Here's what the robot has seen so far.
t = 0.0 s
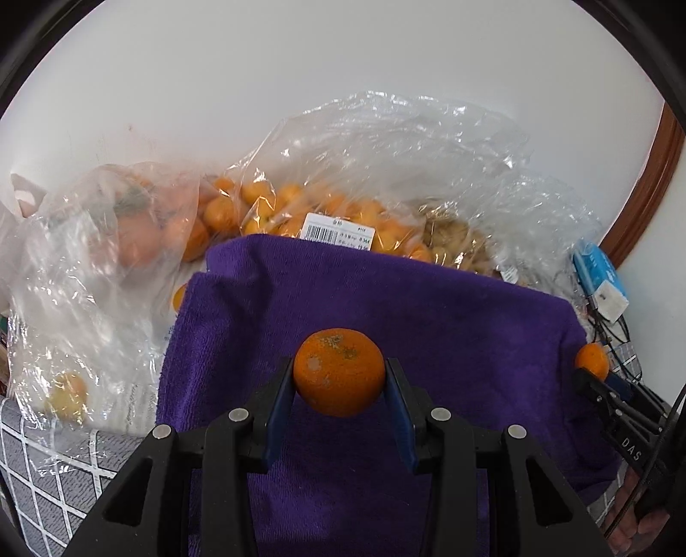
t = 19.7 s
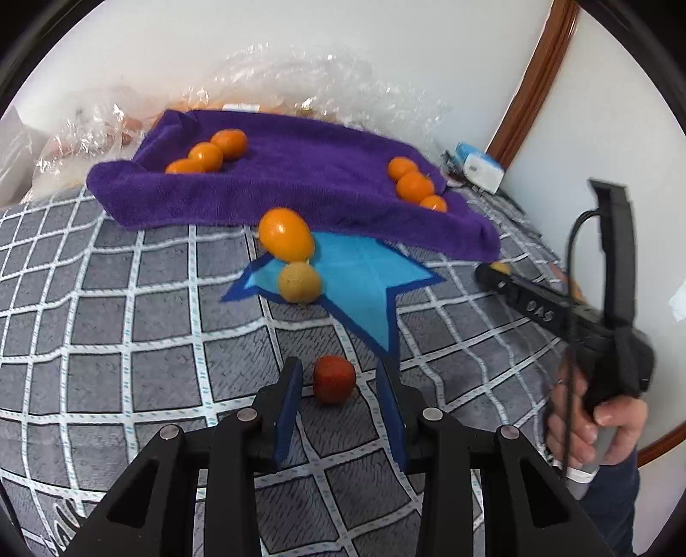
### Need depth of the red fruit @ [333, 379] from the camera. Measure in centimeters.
Close to 11.3 centimetres.

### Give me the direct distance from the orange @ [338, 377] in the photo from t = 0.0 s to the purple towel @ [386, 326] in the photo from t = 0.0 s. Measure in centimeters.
9.5 centimetres

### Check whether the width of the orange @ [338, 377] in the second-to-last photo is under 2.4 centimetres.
No

